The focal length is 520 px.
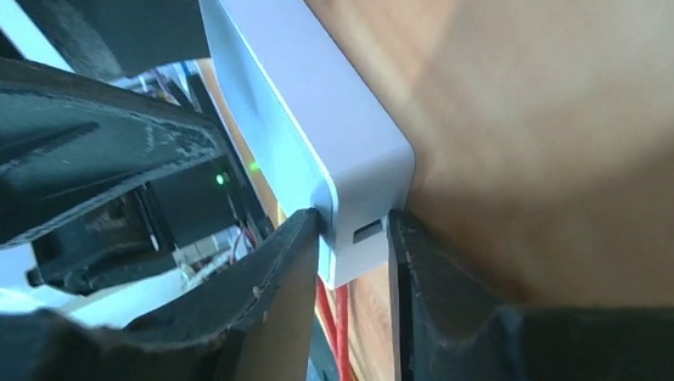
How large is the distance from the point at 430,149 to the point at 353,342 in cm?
19.7

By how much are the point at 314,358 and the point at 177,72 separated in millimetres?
285

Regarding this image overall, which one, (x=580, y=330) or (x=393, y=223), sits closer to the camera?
(x=580, y=330)

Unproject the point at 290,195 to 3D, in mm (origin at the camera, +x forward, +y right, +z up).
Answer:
(172, -15, -1)

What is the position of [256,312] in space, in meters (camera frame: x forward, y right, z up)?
(0.082, -0.012, -0.018)

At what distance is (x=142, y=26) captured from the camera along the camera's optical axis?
0.670 ft

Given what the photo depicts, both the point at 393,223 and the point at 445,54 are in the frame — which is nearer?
the point at 445,54

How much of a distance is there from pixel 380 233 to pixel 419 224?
0.025 m

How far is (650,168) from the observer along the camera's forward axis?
2.53 inches

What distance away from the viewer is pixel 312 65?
0.463 feet

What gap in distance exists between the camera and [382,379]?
0.260 m

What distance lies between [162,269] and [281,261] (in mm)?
341

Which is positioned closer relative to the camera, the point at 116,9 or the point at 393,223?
the point at 393,223

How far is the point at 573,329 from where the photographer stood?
3.2cm

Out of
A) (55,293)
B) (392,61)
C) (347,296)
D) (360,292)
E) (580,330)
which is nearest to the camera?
(580,330)

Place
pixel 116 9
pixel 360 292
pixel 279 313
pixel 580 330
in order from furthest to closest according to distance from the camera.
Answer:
pixel 360 292, pixel 116 9, pixel 279 313, pixel 580 330

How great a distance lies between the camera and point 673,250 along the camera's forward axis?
66mm

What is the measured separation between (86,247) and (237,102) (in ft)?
0.784

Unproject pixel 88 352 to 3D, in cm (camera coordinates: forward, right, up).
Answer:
(4.2, -1.9, -1.2)

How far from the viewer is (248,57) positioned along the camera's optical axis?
0.150 m

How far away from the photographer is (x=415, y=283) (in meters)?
0.091

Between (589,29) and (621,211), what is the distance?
0.026 meters

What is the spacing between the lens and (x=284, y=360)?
0.340 ft
